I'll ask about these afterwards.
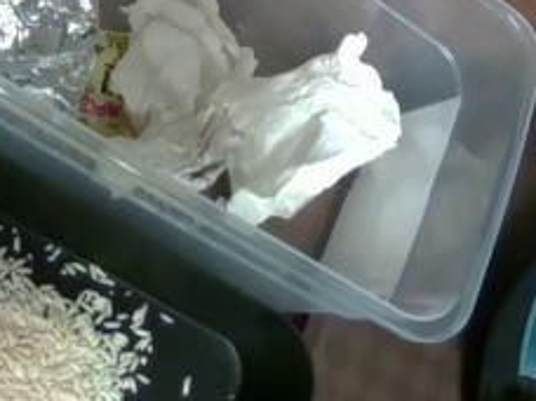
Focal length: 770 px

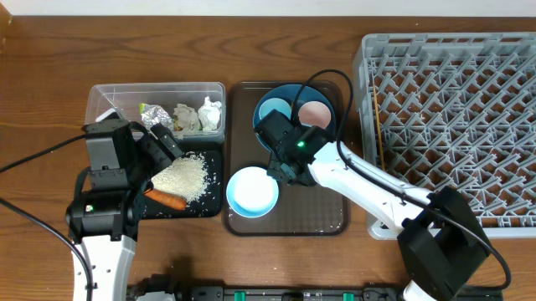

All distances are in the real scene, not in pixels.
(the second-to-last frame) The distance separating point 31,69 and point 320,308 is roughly 5 inches.
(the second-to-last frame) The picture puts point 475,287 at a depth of 10 inches.
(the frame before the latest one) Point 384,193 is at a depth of 13 inches.
